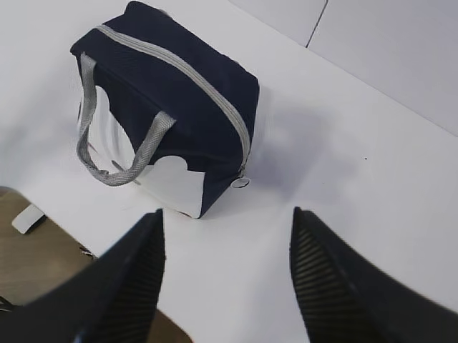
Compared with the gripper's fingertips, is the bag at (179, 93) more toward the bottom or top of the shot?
The bag at (179, 93) is nearer the top of the shot than the gripper's fingertips.
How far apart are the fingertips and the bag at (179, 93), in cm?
The gap is 25.8 centimeters.
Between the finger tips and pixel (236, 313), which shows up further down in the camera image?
Pixel (236, 313) is further down in the camera image.
